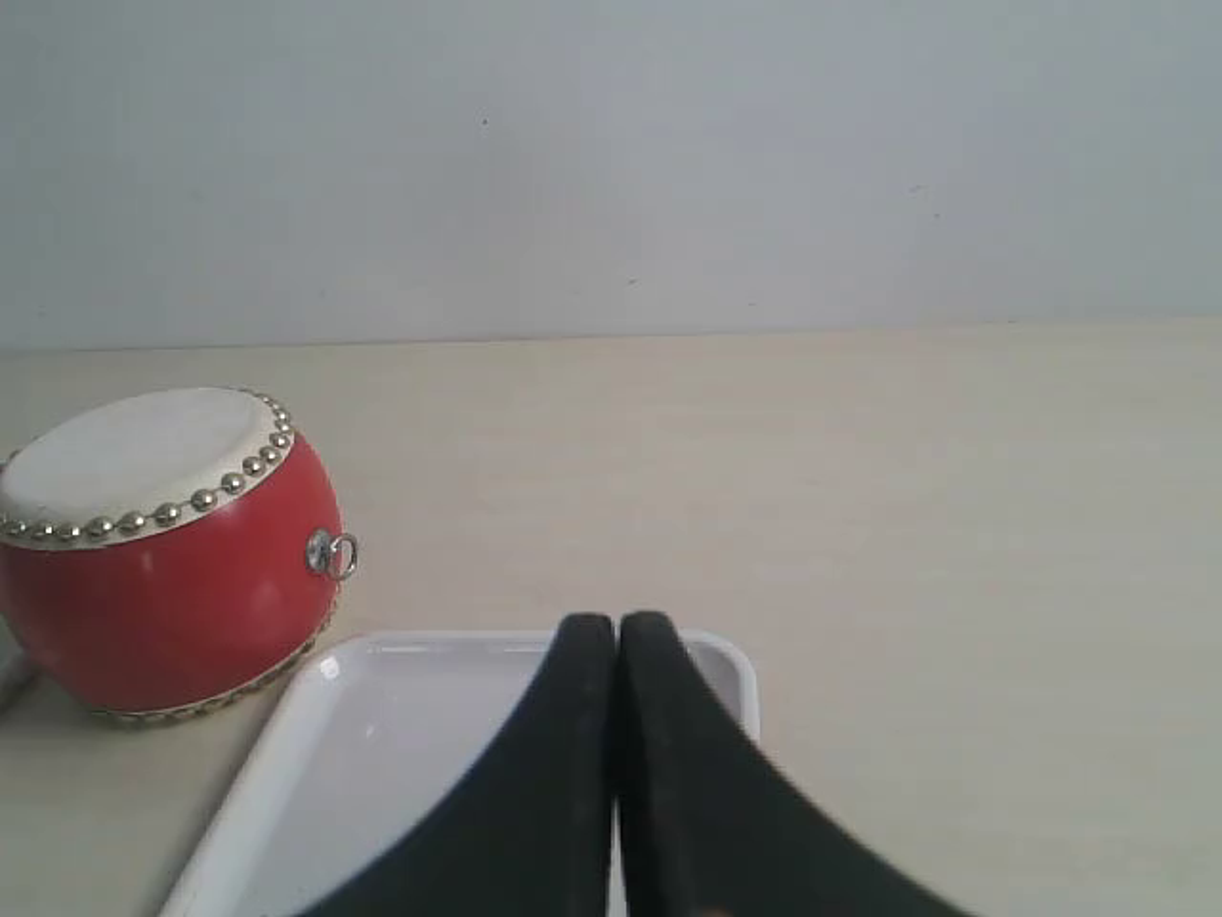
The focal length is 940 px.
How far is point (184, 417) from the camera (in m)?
0.40
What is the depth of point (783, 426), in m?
0.55
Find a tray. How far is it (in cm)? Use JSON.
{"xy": [327, 763], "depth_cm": 36.1}
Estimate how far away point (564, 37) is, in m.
0.57
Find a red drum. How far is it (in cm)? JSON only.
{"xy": [165, 554], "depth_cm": 34.9}
